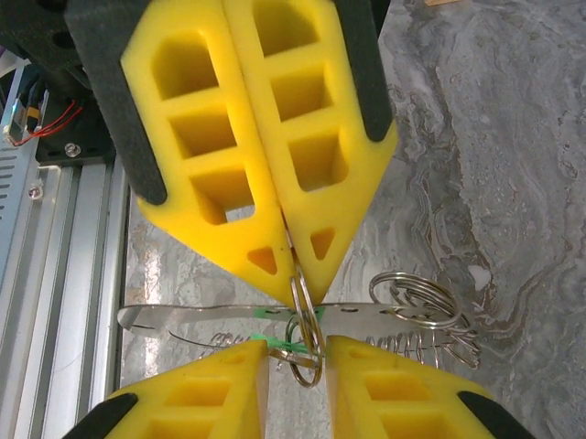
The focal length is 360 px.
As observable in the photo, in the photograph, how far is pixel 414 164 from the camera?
34.9 centimetres

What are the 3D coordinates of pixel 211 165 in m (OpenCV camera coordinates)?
(-0.015, -0.010, 0.066)

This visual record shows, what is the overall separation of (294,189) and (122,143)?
0.107ft

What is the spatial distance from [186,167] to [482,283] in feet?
0.975

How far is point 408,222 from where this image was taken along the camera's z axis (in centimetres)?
32.0

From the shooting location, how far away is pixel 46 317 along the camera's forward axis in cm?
27.5

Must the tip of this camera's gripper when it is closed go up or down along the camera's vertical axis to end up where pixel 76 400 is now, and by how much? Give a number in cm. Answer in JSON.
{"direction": "down", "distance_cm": 9.3}

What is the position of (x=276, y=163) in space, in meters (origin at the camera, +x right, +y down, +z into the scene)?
(-0.003, -0.011, 0.067)

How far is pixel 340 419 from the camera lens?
7.2cm

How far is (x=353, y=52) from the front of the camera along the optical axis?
0.214 ft

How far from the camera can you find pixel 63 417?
0.806 ft

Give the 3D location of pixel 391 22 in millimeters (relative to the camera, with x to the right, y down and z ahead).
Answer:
(122, -249, 446)

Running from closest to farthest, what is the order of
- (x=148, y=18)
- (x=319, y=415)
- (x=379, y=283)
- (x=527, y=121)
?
(x=148, y=18) → (x=319, y=415) → (x=379, y=283) → (x=527, y=121)

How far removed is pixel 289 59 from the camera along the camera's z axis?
0.209ft

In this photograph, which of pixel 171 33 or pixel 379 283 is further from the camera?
pixel 379 283

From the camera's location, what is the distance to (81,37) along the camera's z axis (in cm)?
6.1

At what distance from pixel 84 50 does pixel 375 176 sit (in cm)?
5.7

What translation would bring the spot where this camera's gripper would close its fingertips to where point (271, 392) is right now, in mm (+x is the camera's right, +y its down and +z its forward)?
(-17, 89, 162)

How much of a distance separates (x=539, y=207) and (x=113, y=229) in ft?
1.276

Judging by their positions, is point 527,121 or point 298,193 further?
point 527,121

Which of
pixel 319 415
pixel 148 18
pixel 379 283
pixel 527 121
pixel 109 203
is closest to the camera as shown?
pixel 148 18

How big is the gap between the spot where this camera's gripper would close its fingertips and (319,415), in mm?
188

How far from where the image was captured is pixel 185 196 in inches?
2.62

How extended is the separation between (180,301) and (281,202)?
241 mm

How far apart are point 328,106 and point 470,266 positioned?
28.1cm

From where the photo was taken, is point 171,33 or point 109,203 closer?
point 171,33

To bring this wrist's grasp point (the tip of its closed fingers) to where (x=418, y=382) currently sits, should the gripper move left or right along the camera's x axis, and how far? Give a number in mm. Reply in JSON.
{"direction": "right", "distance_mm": 23}
